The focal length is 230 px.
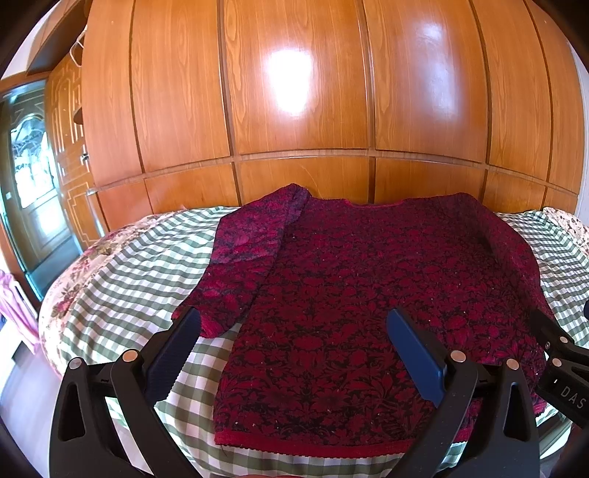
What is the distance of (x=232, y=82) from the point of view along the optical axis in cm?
51.5

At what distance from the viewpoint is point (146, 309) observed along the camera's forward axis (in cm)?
30.6

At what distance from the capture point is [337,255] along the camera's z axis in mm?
366

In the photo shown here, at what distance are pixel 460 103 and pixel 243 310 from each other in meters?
0.771

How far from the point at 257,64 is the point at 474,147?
69.7cm

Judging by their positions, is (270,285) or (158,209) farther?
(158,209)

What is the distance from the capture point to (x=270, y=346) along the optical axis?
22.2 cm

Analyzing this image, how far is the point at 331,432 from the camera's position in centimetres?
13.7

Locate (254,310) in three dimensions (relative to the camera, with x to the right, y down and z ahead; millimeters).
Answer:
(-52, 81, 272)

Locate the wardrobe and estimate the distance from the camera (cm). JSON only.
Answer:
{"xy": [295, 92], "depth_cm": 52.2}

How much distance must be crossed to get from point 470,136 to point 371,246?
54.5cm

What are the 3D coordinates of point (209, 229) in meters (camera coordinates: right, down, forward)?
(-0.209, -0.038, 0.521)

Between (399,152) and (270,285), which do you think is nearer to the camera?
(270,285)

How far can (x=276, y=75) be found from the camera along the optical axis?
1.635 ft

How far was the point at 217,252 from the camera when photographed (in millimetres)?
395

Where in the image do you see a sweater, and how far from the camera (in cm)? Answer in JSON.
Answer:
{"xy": [353, 294], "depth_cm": 28.5}

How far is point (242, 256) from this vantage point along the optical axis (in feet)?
1.245

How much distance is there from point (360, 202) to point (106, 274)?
0.715 metres

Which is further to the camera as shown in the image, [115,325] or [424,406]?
[115,325]

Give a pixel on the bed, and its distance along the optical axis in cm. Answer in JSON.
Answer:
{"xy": [129, 279], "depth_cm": 37.4}
